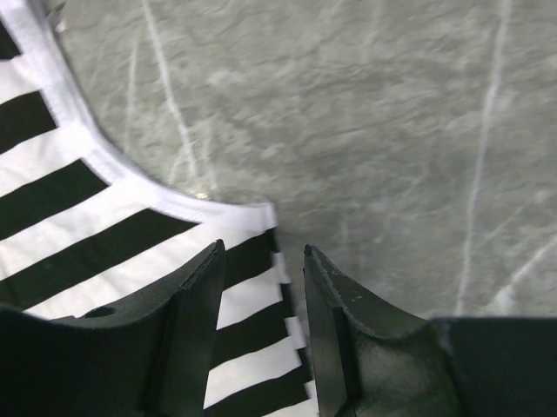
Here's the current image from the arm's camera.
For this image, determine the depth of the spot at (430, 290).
19.8 cm

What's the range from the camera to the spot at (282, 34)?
18.5 cm

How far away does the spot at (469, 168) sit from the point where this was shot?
19.6 cm

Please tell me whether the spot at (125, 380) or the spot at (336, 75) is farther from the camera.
the spot at (336, 75)

